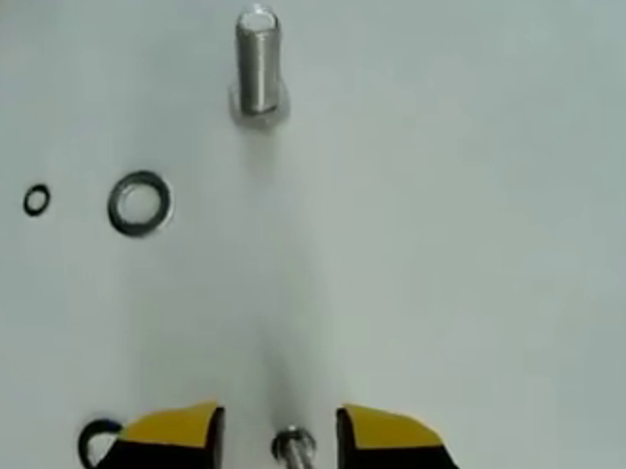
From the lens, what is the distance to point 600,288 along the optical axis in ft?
0.696

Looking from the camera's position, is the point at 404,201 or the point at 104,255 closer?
the point at 104,255

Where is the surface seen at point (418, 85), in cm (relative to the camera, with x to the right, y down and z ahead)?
(6.7, -9.1, 23.3)

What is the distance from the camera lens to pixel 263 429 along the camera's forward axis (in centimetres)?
16.8

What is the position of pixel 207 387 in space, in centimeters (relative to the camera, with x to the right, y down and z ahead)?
(-4.6, 7.0, 17.0)

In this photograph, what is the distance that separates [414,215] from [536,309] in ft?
0.296

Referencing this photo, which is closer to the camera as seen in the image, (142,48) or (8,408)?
(8,408)

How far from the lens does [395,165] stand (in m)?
0.214

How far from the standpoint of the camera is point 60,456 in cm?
14.8

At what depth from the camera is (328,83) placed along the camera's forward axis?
0.225 meters

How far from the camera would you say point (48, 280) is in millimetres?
172

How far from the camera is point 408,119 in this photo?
0.735ft

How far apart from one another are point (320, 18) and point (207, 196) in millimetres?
144

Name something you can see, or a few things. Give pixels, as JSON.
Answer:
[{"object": "small upright bolt", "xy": [295, 456]}]

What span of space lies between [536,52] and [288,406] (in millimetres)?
305

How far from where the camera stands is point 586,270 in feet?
0.701

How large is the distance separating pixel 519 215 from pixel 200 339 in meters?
0.187

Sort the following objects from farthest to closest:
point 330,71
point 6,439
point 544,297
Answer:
point 330,71
point 544,297
point 6,439
